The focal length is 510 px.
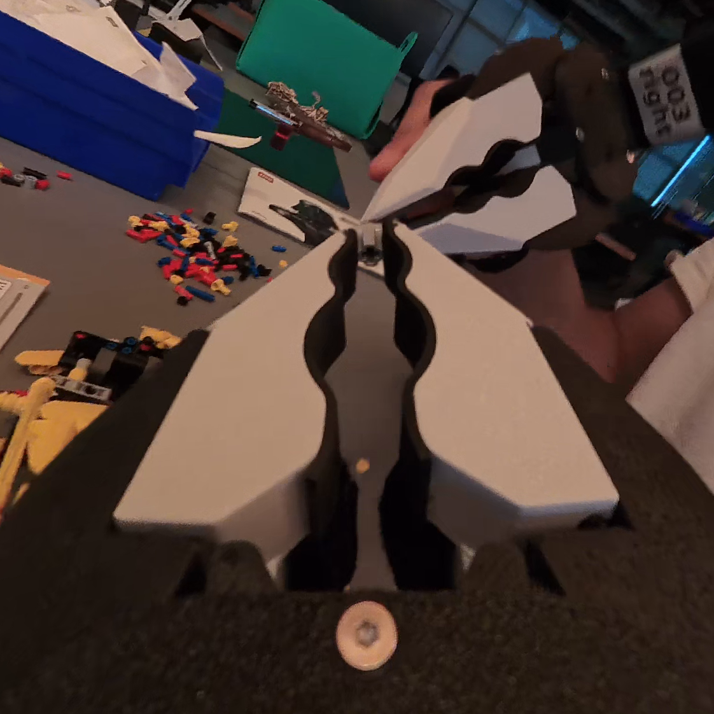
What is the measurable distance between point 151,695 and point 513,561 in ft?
0.13

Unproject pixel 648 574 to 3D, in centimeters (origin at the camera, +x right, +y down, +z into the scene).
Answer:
(3.3, 2.4, 6.2)

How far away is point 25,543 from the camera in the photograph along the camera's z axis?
0.07m

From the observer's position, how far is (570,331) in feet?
1.21

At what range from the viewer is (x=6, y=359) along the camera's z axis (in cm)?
27.7

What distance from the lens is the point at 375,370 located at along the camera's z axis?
452 mm

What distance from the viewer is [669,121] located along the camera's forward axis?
0.21 meters

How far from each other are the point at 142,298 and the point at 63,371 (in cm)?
10.0

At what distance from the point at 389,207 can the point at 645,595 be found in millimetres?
131

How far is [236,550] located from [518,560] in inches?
1.28

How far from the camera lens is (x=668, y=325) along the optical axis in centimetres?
39.4

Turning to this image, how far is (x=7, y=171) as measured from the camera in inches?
15.33

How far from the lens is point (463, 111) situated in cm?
17.3

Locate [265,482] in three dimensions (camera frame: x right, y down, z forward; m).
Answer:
(-0.012, 0.015, 0.072)

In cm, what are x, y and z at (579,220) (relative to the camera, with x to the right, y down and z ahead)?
(9.8, -6.3, 21.4)

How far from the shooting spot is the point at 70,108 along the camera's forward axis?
418mm
